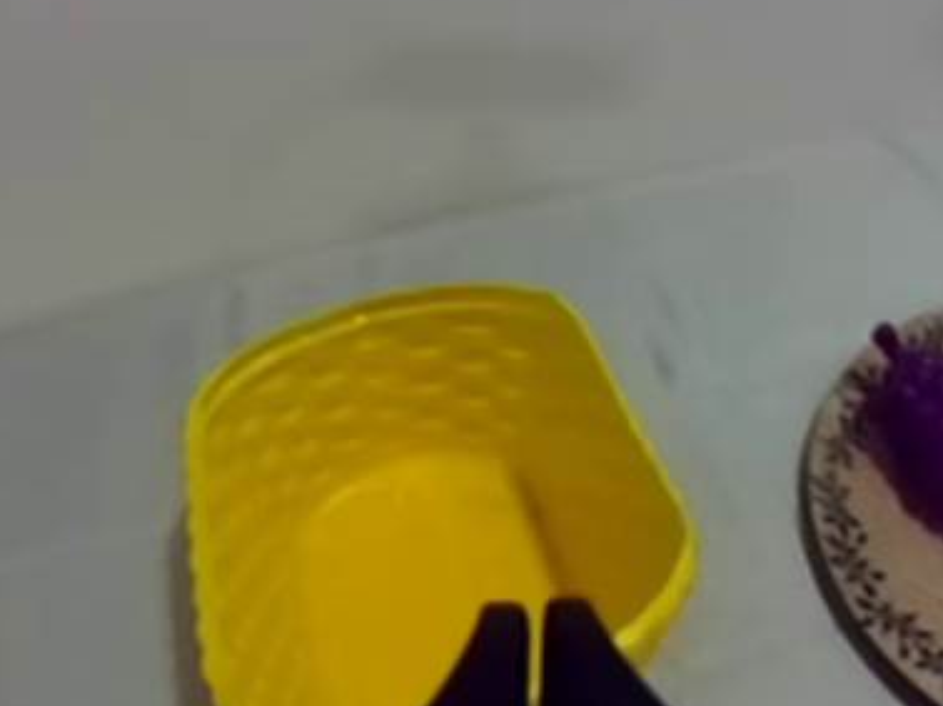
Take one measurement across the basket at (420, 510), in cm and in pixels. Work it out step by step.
Real size ≈ 19.6 cm
Opposite edges: (192, 601), (642, 430)
Size in pixels = √((642 - 192)² + (601 - 430)²) = 481 px
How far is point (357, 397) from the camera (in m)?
0.50
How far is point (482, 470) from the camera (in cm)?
53.3
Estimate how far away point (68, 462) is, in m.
0.58
